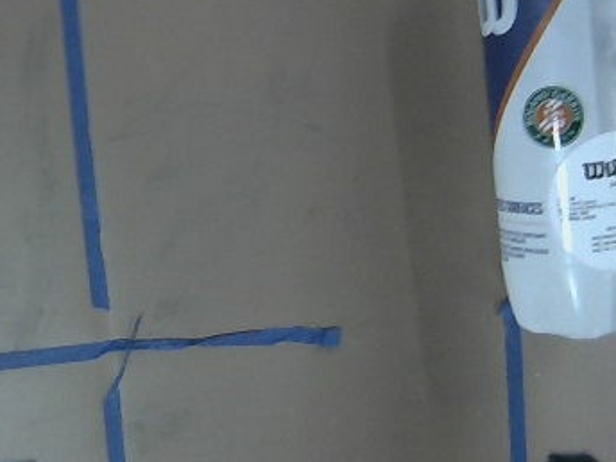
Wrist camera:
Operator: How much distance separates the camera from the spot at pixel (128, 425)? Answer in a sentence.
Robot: The depth is 48.5 cm.
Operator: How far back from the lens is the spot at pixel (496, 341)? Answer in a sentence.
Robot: That's 51.3 cm.
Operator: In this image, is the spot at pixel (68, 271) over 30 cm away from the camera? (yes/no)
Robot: Yes
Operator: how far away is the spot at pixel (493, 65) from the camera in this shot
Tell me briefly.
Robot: Looks like 44.0 cm.
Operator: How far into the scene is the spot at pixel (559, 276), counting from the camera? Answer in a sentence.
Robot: The camera is 44.7 cm from the spot at pixel (559, 276).
